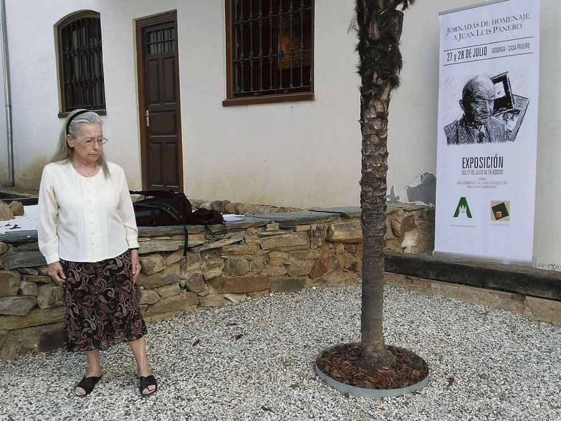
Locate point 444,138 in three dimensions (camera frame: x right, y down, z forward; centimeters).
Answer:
(139, -61, 434)

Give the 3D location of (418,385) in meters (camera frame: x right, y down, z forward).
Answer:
(0.68, 0.86, 2.52)

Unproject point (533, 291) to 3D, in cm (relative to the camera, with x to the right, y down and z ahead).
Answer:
(174, 56, 352)

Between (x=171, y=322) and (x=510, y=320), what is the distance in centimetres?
230

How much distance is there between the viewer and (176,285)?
353 cm

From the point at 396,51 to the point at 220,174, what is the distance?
4411mm

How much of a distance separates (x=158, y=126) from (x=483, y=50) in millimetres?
4880

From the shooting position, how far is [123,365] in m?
2.84

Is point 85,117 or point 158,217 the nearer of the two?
point 85,117

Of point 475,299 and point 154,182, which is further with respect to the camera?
point 154,182

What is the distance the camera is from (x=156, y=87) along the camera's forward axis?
7495mm

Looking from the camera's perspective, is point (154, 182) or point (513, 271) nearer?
point (513, 271)

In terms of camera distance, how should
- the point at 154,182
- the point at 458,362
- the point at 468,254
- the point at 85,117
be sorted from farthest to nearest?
the point at 154,182, the point at 468,254, the point at 458,362, the point at 85,117

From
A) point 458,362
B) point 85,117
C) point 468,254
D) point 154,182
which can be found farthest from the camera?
point 154,182

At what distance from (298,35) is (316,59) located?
470 millimetres

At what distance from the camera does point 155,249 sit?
11.0ft

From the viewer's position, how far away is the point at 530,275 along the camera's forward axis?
3.53m

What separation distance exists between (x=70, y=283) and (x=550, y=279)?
296cm

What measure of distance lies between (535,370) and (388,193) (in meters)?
2.59

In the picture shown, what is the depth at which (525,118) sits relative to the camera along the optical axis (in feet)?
12.8

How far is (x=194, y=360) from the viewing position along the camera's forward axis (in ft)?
9.51

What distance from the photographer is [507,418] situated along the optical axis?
2.28 m

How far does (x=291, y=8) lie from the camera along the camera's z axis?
567 cm
